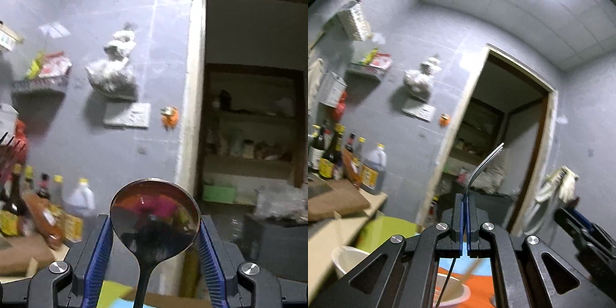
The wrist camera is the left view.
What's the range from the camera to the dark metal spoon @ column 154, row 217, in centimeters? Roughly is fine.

I'd estimate 11 centimeters.

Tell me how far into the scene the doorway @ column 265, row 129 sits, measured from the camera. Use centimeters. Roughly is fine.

I'd estimate 198 centimeters.

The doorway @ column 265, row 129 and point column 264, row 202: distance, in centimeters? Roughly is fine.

It's about 98 centimeters.

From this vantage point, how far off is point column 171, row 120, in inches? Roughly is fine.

Somewhere near 33 inches.

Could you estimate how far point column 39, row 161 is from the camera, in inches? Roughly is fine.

Around 39 inches.

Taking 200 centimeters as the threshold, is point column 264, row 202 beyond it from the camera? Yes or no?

No

